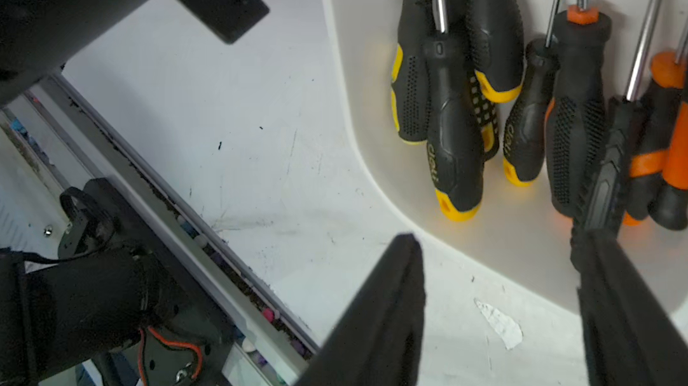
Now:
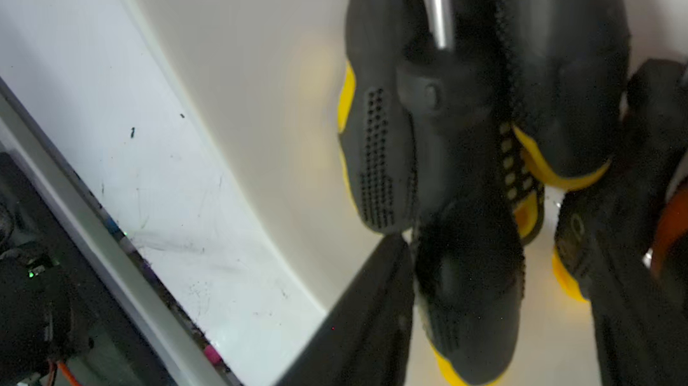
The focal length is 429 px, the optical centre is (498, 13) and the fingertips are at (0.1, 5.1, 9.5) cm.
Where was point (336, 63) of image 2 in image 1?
[392, 47]
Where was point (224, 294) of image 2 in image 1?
[286, 252]
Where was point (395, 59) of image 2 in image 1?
[422, 39]
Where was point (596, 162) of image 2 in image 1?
[512, 84]
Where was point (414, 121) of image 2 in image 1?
[431, 65]
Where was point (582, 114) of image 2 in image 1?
[502, 58]
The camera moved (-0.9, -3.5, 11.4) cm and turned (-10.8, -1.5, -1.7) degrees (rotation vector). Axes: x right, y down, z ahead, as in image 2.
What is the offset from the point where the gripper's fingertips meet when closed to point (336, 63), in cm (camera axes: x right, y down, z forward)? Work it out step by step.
Same point in image 1: (392, 47)
Lens distortion: small
Corrected for the turn = (392, 47) rotated by (10.8, 1.5, 1.7) degrees = (404, -37)
Shift in y = -37 - 63 = -100 px
Pixels from centre = -37 - 13 = -50 px
Depth = (focal length · move down - pixels from centre · move ahead) / shift = (429 · (-3.5) - (-50) · 11.4) / (-100) = (-1501.5 - (-570)) / (-100) = -931.5 / (-100) = 9.3 cm
Right of the camera = (x - centre x) · depth / focal length = (336 - 498) · 9.3 / 429 = -3.5 cm
Down from the camera = (y - centre y) · depth / focal length = (63 - 13) · 9.3 / 429 = 1.1 cm
Offset = (right, down, depth) - fingertips = (-3.5, 1.1, 9.3) - (0.1, 5.1, 9.5) = (-3.6, -4.0, -0.2) cm
Between the fingers? no
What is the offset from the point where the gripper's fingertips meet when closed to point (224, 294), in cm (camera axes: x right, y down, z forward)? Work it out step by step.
Same point in image 1: (286, 252)
Lens distortion: small
Corrected for the turn = (286, 252) rotated by (10.8, 1.5, 1.7) degrees = (310, 148)
Shift in y = 148 - 294 = -146 px
Pixels from centre = 148 - 13 = 135 px
Depth = (focal length · move down - pixels from centre · move ahead) / shift = (429 · (-3.5) - 135 · 11.4) / (-146) = (-1501.5 - 1539) / (-146) = -3040.5 / (-146) = 20.8 cm
Right of the camera ≈ -13.3 cm
Down from the camera ≈ 12.8 cm
Offset = (right, down, depth) - fingertips = (-13.3, 12.8, 20.8) - (0.1, 5.1, 9.5) = (-13.4, 7.7, 11.3) cm
Between the fingers? no
